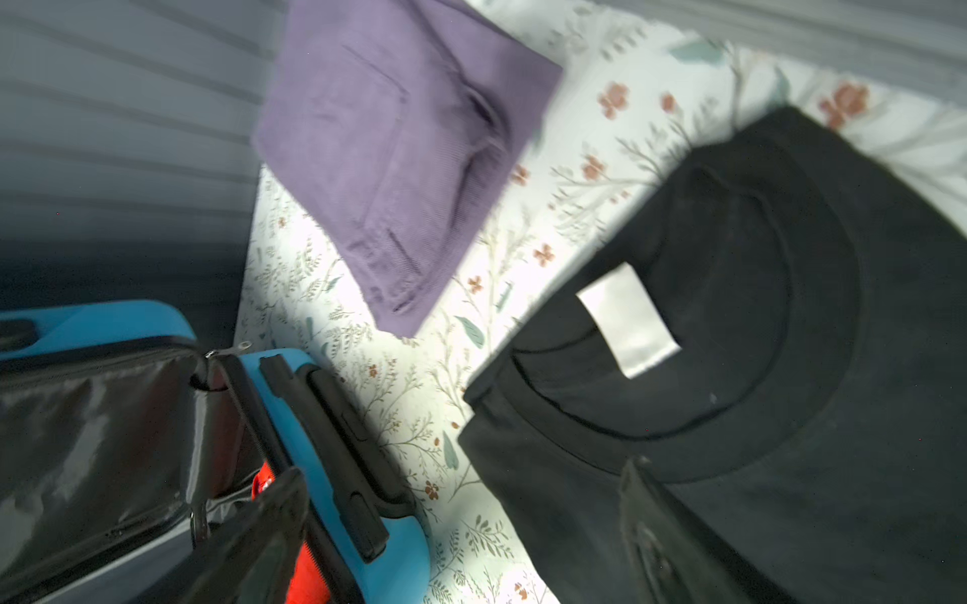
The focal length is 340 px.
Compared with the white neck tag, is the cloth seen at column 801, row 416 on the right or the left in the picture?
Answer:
Right.
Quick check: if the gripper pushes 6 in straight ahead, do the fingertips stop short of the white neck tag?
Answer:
No.
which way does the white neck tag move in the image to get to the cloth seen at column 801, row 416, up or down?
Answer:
Down.
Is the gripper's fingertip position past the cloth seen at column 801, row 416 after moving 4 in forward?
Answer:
Yes.
